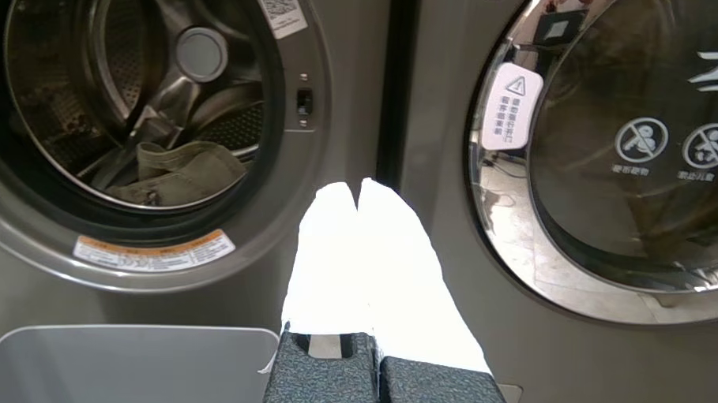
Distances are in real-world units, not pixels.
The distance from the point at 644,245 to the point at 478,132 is 11.0 inches.
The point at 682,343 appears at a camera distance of 30.4 inches.
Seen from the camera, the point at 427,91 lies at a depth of 24.1 inches.
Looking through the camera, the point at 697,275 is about 27.7 inches away.
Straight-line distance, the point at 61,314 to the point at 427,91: 25.4 inches.
